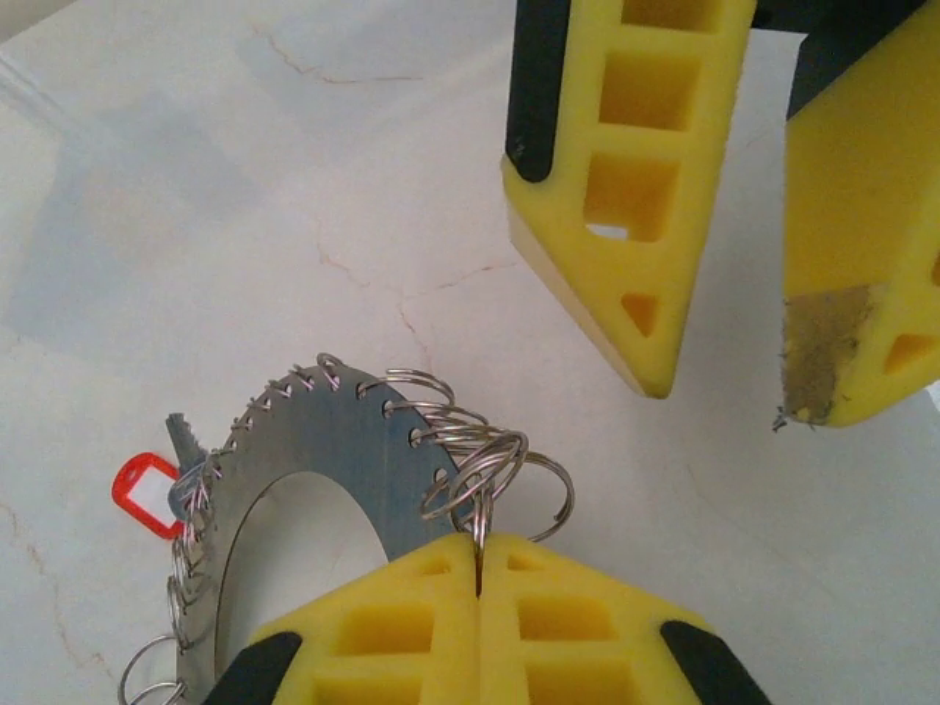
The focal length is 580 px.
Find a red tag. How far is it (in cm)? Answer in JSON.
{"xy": [141, 485], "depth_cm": 21.7}
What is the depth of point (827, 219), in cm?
9.0
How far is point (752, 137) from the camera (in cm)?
18.8
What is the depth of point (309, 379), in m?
0.149
